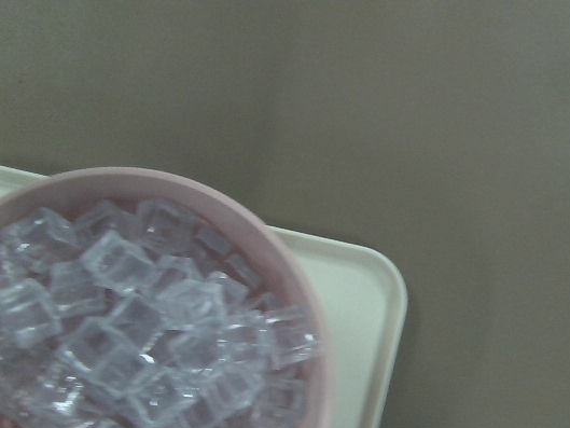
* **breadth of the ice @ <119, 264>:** 2.6 cm
